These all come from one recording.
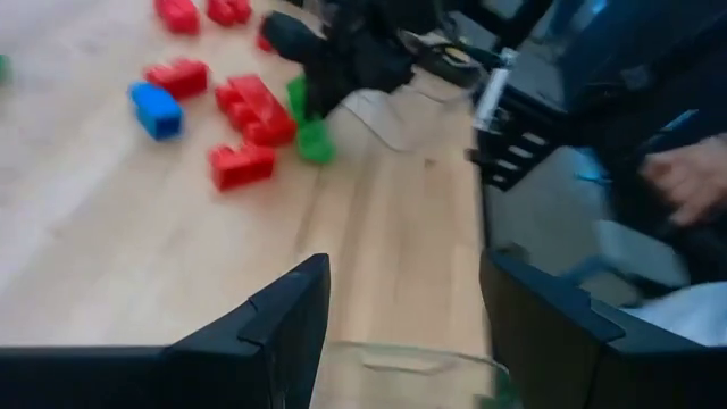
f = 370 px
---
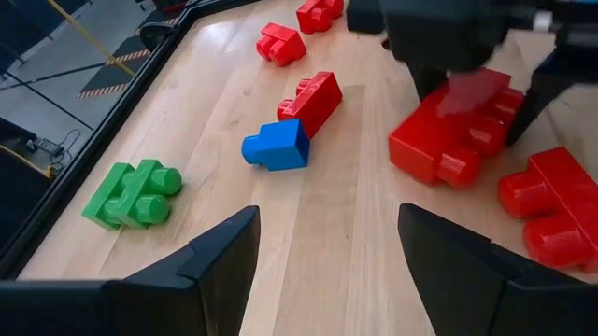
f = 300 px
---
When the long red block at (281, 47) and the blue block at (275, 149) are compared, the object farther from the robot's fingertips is the long red block.
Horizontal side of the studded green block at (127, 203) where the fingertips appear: right
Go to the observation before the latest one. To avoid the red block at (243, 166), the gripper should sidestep right.
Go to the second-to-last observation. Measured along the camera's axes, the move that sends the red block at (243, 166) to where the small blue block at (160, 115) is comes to 78 millimetres to the left, 49 millimetres up and 16 millimetres back.
